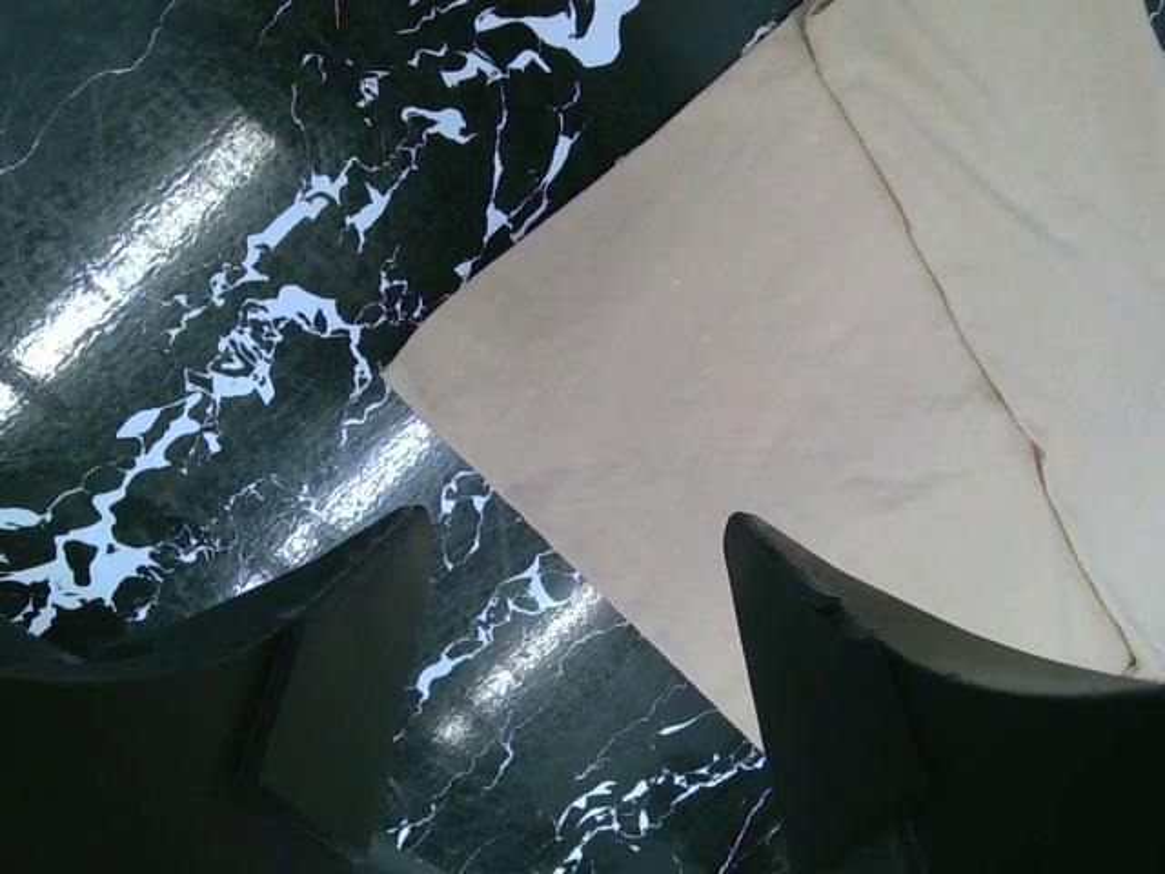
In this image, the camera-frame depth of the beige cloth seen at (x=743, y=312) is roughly 11.0 in.
